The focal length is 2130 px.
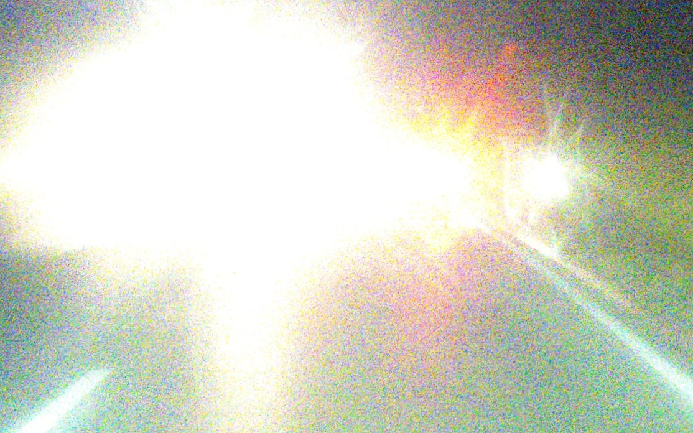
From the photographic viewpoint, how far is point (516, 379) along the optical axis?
12.7m

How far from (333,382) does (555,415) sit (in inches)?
63.6

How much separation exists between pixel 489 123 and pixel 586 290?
5334mm

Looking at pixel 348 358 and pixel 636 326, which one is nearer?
pixel 348 358

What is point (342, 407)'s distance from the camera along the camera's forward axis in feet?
37.3

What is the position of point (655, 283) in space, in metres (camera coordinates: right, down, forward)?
(2.69, 0.58, 18.51)

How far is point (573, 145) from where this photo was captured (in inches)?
1265

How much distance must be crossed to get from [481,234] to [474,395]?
1344cm

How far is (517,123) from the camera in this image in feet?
82.3

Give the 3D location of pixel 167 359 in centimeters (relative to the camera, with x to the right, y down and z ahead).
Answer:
(-112, 89, 1342)

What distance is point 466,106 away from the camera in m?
25.2

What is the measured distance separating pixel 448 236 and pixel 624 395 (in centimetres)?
1309

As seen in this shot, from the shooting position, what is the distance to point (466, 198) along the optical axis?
25.3 m

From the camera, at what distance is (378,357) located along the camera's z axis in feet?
45.0

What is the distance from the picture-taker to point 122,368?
42.3 ft

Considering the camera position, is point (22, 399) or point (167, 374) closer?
point (22, 399)

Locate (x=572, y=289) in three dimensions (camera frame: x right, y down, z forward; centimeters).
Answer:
(215, 69, 2020)

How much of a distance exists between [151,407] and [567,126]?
21518mm

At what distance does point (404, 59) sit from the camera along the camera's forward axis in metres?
25.2

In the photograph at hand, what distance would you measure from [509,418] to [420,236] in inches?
564

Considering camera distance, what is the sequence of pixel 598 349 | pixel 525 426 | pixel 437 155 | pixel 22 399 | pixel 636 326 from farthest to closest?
pixel 437 155, pixel 636 326, pixel 598 349, pixel 22 399, pixel 525 426

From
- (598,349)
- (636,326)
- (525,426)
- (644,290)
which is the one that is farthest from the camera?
(644,290)

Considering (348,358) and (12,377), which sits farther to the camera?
(348,358)
